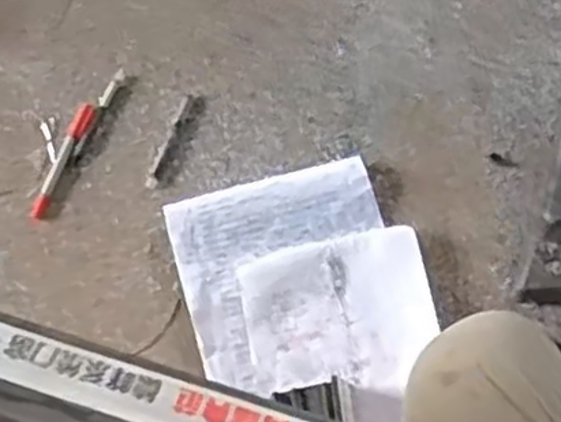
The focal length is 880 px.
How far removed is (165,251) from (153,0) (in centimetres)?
31.8

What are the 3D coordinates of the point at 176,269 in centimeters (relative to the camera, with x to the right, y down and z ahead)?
(-10.2, 5.7, 87.9)

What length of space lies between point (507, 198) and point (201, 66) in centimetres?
36.8

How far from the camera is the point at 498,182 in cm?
90.2

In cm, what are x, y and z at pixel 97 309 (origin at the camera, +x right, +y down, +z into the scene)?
(-17.8, 9.5, 88.1)

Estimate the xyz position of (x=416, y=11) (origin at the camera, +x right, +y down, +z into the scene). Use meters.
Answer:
(0.159, -0.232, 1.001)

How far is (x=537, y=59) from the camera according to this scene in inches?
37.96

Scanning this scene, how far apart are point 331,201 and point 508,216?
18.0 centimetres

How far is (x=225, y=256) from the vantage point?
2.882 ft

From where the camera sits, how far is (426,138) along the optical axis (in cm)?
92.3

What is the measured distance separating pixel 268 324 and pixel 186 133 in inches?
9.18

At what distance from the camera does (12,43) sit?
1017 mm

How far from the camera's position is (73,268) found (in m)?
0.901

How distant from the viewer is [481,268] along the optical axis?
0.872 meters

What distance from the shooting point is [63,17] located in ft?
3.357

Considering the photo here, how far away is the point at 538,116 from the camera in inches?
36.62

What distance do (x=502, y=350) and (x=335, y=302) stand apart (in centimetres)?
28.8

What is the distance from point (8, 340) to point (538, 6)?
732mm
